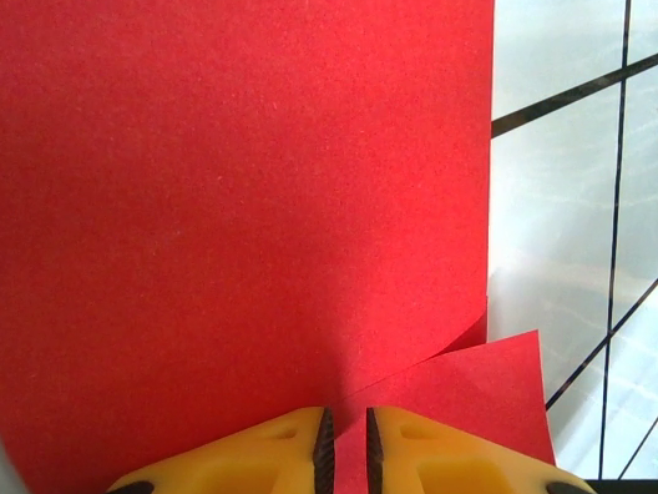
Can you tell if the spot at pixel (608, 283) is closer to the camera than the spot at pixel (287, 119)?
No
Which is farther out, the spot at pixel (19, 351) or the spot at pixel (333, 131)?
I think the spot at pixel (333, 131).
Depth of the spot at pixel (155, 151) from the viewer?
I'd say 0.064 m.
which one closer to camera, the spot at pixel (618, 223) or the spot at pixel (384, 434)?
It looks like the spot at pixel (384, 434) is nearer.
